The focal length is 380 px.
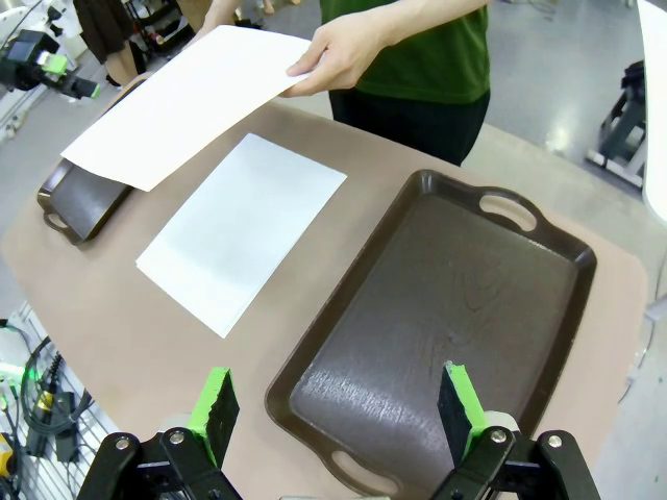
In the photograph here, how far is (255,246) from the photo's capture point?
1.711ft

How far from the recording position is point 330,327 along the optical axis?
1.459 ft

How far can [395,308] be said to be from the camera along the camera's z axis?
0.447 metres

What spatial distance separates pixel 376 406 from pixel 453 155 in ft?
2.013

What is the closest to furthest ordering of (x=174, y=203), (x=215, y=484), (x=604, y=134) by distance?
(x=215, y=484)
(x=174, y=203)
(x=604, y=134)

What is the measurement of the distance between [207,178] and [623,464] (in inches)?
64.98

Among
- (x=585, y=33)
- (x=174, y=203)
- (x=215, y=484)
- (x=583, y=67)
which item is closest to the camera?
(x=215, y=484)

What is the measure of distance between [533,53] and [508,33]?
0.834ft

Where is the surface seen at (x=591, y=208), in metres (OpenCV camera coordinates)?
(1.199, -0.252, 1.446)

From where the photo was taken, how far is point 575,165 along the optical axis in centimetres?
155.4

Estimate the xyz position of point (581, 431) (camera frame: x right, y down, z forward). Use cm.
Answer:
(29.7, 20.4, 34.9)

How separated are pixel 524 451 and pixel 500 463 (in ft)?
0.043

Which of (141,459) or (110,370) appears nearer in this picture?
(141,459)

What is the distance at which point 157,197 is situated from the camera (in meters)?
0.597

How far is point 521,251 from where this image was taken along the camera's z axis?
452 millimetres

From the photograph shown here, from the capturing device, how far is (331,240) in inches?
19.98

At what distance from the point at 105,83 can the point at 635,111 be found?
3.885 metres

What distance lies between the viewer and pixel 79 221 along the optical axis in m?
0.606

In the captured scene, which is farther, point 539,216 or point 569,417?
point 539,216

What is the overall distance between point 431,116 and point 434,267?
37.2 centimetres

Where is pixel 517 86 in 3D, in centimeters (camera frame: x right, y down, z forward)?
(104.8, -100.8, 180.1)

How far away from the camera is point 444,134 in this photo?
2.387 ft

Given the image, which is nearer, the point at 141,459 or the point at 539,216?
the point at 141,459
